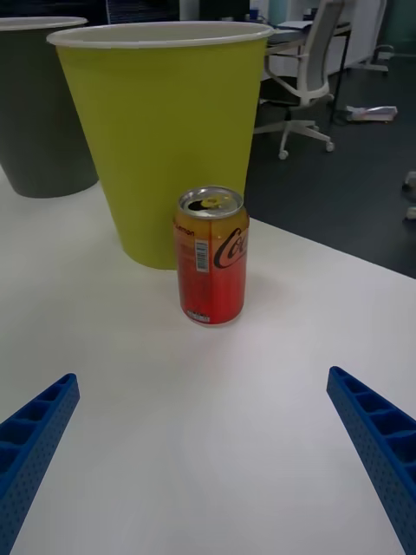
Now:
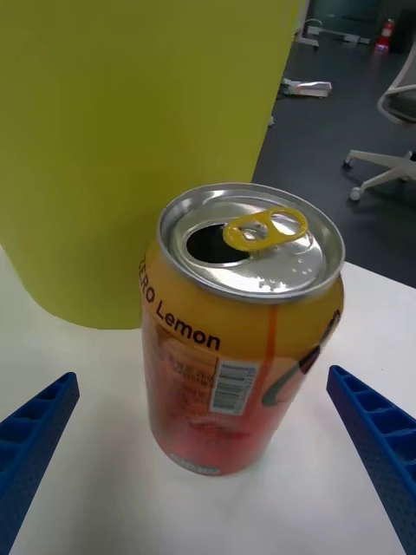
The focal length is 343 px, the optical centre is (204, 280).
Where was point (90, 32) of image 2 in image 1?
[159, 135]
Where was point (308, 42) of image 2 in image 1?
[377, 68]
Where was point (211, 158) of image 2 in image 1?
[211, 177]
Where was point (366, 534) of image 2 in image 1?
[278, 354]
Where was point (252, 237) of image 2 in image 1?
[211, 203]
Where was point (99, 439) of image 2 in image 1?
[156, 311]
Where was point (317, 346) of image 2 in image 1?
[229, 237]
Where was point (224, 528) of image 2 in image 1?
[210, 345]
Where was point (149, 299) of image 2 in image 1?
[174, 223]
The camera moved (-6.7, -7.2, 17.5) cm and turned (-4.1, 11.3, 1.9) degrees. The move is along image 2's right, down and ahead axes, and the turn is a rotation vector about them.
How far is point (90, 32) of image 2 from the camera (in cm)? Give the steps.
In image 1: (159, 135)
Lens distortion: too large to triangulate
Depth ~ 10.1 cm
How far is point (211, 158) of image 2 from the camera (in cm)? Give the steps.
In image 1: (211, 177)
Lens distortion: small
With the camera's turn undone = (211, 177) rotated by (4.1, -11.3, -1.9) degrees = (138, 149)
Shift in x = 138 - 211 = -73 px
Pixels from centre = 138 - 204 = -66 px
Depth = (focal length * move right - pixels from centre * move ahead) / shift = (343 * (-6.7) - (-66) * 17.5) / (-73) = (-2298.1 - (-1155)) / (-73) = -1143.1 / (-73) = 15.7 cm
